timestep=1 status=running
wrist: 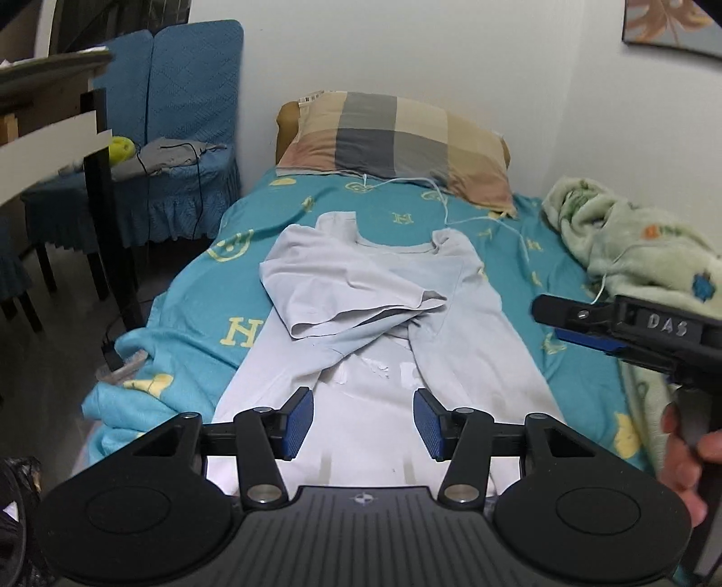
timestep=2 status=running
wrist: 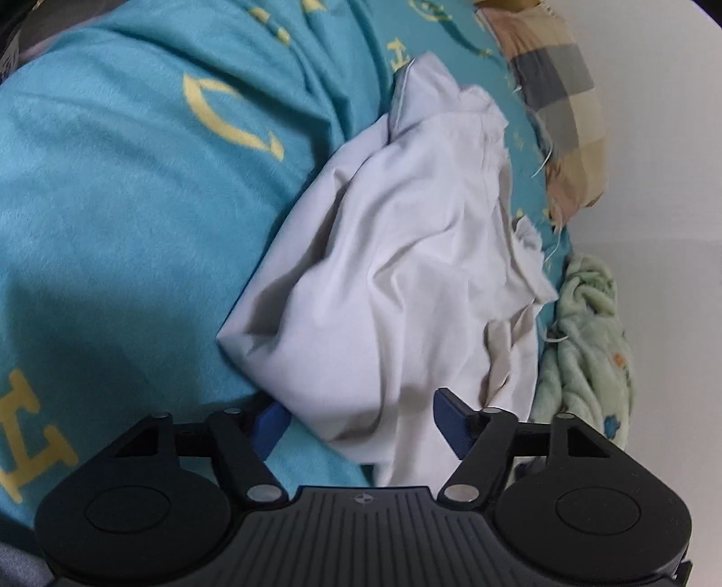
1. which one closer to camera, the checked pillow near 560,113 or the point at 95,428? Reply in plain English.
The point at 95,428, it seems.
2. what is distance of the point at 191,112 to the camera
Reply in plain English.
118 millimetres or so.
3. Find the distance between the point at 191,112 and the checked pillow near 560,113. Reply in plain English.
Approximately 1024 millimetres.
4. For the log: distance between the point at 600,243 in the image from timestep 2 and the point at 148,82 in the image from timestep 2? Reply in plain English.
Straight line: 1660 millimetres.
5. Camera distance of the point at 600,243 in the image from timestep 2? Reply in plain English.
Estimated at 1244 millimetres.
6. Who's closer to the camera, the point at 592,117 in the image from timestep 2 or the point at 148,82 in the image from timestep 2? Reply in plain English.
I'd say the point at 148,82 in the image from timestep 2.
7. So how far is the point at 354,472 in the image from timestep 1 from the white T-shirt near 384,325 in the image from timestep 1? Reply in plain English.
Approximately 169 millimetres.
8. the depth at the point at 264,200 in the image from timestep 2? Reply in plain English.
Around 152 millimetres.
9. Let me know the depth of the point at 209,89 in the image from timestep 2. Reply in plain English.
I'd estimate 124 millimetres.
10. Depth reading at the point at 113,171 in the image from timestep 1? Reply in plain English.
Maybe 696 millimetres.
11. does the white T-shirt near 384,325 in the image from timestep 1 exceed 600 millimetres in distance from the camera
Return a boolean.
False
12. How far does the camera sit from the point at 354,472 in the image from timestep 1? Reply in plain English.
It's about 232 millimetres away.
